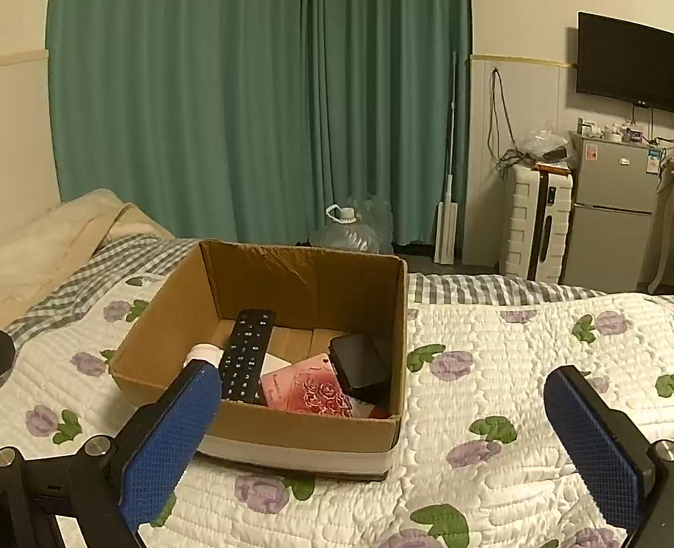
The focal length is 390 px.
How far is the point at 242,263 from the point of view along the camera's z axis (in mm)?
392

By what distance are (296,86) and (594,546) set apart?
7.150 feet

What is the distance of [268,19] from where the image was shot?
1.554 m

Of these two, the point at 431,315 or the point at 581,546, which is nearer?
the point at 581,546

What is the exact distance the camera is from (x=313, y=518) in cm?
25.2

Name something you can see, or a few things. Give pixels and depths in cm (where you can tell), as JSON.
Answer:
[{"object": "white suitcase", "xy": [536, 222], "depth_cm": 148.5}, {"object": "water jug", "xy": [350, 229]}, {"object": "black remote control", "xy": [248, 355], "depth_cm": 35.5}, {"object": "pink patterned card", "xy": [313, 390], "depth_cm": 31.5}, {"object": "black case", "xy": [360, 367], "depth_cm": 34.4}, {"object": "open cardboard box", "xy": [316, 279], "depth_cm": 39.3}]

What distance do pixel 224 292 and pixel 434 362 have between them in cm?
23.5

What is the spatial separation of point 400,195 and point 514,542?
2032 mm

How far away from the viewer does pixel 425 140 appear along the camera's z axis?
199.1cm

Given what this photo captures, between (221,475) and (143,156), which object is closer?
(221,475)

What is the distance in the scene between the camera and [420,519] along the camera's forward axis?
0.228 metres

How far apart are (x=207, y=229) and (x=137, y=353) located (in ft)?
4.254

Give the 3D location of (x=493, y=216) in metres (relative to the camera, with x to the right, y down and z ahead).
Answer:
(0.832, -0.304, 1.948)

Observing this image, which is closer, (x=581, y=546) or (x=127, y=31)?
(x=581, y=546)

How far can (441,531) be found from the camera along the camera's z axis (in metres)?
0.216

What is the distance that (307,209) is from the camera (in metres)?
2.281

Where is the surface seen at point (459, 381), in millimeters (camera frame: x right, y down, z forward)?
(116, 105, 352)

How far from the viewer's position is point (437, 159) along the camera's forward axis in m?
2.000
